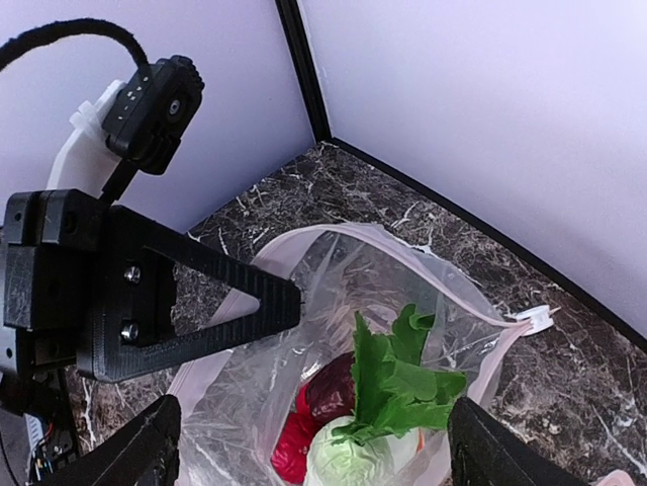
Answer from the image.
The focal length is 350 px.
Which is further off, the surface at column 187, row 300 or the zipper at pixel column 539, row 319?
The surface at column 187, row 300.
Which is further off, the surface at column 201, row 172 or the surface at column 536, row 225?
The surface at column 201, row 172.
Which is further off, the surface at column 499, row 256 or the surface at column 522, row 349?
The surface at column 499, row 256.
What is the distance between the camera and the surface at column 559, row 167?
13.5 inches.
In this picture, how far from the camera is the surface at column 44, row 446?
15.2 inches.
